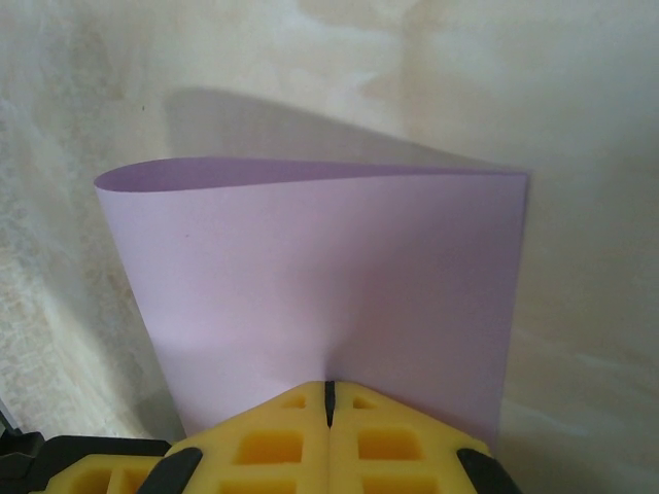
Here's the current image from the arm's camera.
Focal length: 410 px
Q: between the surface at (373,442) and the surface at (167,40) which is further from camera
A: The surface at (167,40).
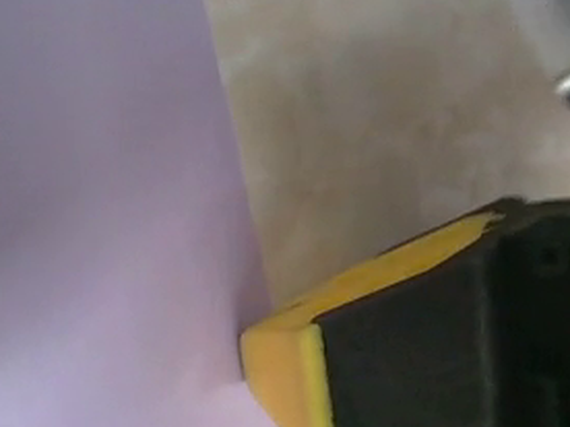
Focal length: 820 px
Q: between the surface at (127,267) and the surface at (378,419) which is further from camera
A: The surface at (127,267).
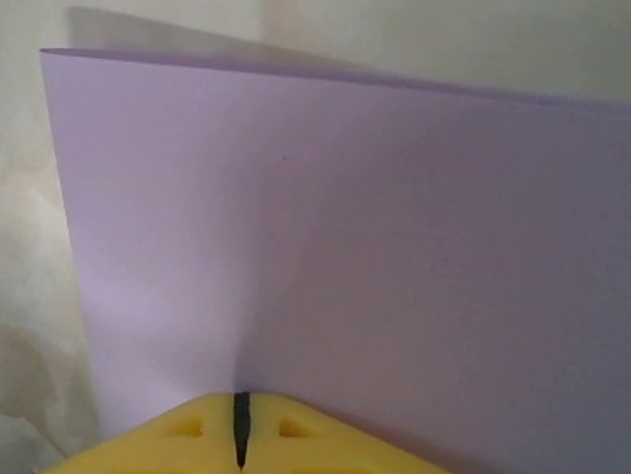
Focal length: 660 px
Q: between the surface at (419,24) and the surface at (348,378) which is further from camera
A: The surface at (348,378).
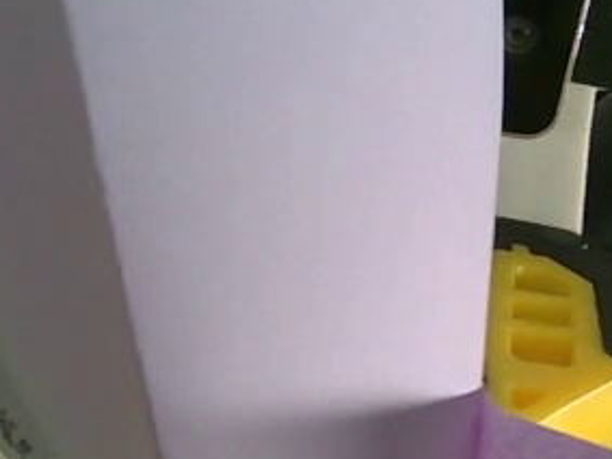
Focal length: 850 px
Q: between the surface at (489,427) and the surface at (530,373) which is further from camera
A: The surface at (530,373).
